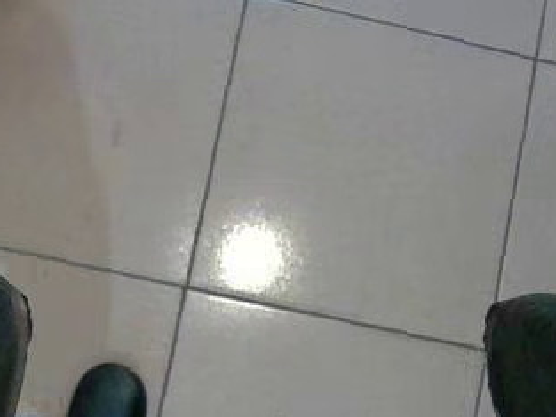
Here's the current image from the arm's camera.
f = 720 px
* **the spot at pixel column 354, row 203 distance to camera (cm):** 70.3
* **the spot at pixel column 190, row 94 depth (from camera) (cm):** 68.8
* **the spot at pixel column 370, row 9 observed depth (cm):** 74.2
